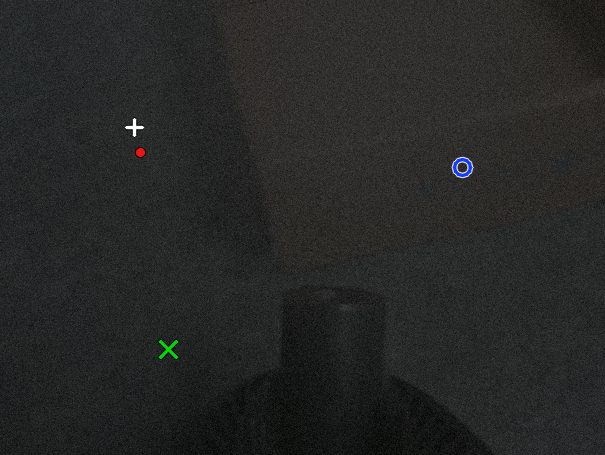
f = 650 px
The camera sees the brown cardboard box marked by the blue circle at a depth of 0.185 m.
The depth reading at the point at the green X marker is 0.199 m.
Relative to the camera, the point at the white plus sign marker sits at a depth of 0.261 m.
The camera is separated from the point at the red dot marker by 0.253 m.
